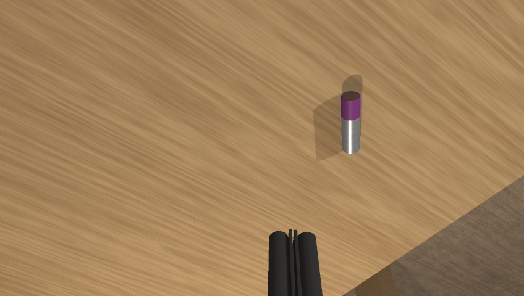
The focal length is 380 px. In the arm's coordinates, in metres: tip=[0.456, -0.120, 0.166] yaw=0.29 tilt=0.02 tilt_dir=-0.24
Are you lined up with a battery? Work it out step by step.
Battery: at (350, 121)
Going straight down, the gripper lands at: (277, 47)
Gap right in the image ≈ 0.057 m
Gap up in the image ≈ -0.053 m
Image right, in the arm's axes = (cos(yaw), sin(yaw)) = (cos(0.29), sin(0.29)) = (0.958, 0.286)
Image up, in the arm's axes = (-sin(yaw), cos(yaw)) = (-0.286, 0.958)
Move = gap right × image right + gap up × image up = 0.057 × (0.958, 0.286) + (-0.053) × (-0.286, 0.958) = (0.070, -0.034) m
Goal = tip + move = (0.456, -0.120) + (0.070, -0.034) = (0.526, -0.154) m
Distance to move = √(0.070² + (-0.034)²) = 0.078 m
Lined up (within 0.02 m)? 0.078 ≥ 0.02, so no
